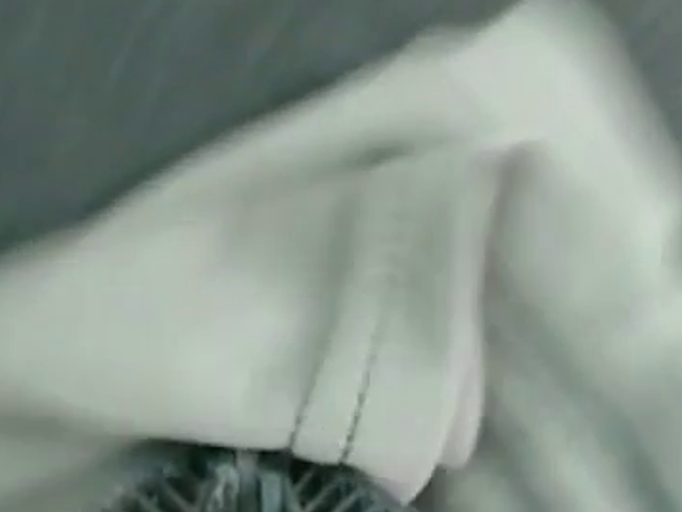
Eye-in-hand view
> I want to know how far point (602,455) is from the camera. I need it in meters. Just the number.
0.156
> Guess how far point (598,484) is from the lens. I need it in meters. Just the number.
0.155
> How far does the camera sit from point (403,131) (meters)? Just the number.
0.163
> What is the direct line distance between point (280,66) and point (221,64) (meters)? Just the number.
0.012
> Which one is farther, camera-wise: point (221,64) or point (77,486)?
point (221,64)
